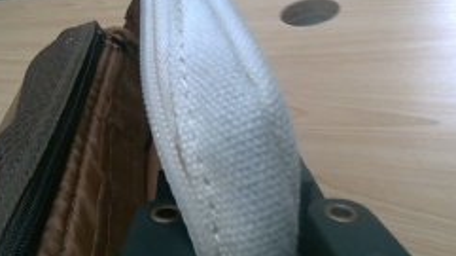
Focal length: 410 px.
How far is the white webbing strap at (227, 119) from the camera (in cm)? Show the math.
Real span ~ 2.5 cm
Opposite edges: (153, 137), (284, 106)
Span in the image = sqrt((284 - 153)**2 + (137 - 106)**2) = 135 px
Distance = focal length * real span / span in the image = 410 * 2.5 / 135 = 7.6 cm
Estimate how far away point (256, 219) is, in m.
0.07
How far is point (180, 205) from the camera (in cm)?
6.9
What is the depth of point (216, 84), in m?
0.07
